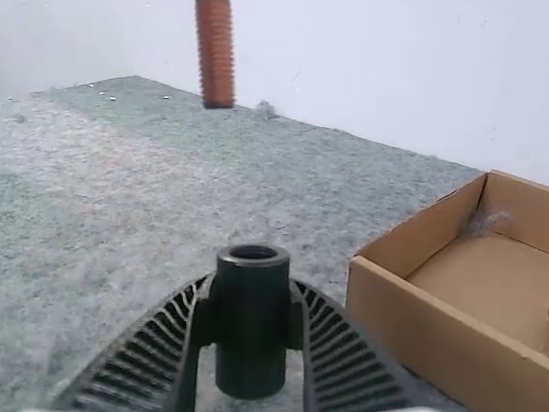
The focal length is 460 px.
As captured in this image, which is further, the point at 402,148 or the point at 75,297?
the point at 402,148

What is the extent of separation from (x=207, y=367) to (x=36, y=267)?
0.14 meters

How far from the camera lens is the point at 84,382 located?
0.283ft

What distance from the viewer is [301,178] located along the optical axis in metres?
0.41

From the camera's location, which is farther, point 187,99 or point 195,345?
point 187,99

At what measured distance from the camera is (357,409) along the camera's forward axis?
0.08 meters

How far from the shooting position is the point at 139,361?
94 mm

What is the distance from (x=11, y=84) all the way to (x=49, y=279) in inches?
38.41

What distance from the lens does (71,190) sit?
36.8 centimetres

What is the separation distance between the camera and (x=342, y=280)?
0.28 metres

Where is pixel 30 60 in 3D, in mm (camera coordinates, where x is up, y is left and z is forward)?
(305, 509, 940)

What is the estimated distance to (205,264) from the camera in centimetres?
28.8

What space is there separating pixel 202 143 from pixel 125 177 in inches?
4.21

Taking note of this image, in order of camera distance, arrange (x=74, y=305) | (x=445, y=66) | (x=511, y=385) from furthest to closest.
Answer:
1. (x=445, y=66)
2. (x=74, y=305)
3. (x=511, y=385)

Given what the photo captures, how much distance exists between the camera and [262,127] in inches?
20.92

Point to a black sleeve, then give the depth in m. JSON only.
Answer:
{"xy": [252, 318], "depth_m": 0.123}

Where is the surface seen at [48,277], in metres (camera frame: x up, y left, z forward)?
(-0.042, 0.133, 0.269)

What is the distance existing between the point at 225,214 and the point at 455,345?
7.81 inches
